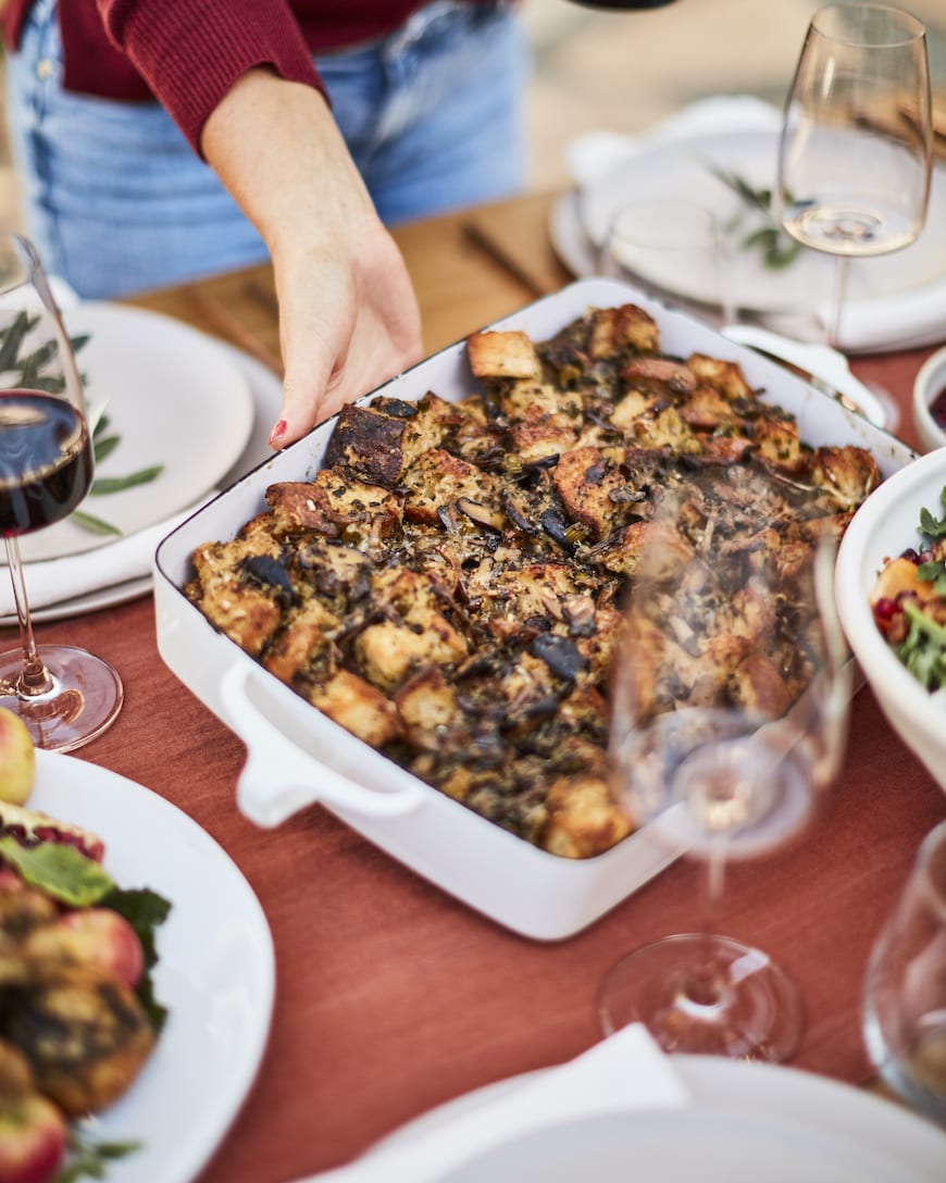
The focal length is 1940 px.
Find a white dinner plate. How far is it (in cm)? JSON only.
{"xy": [152, 418], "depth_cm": 110.6}
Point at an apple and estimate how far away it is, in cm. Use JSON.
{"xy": [91, 943], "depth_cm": 73.9}
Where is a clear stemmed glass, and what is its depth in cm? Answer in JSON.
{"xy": [721, 755], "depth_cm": 73.3}
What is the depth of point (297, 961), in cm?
80.1
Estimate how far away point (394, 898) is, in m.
0.827
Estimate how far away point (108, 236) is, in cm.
135.5
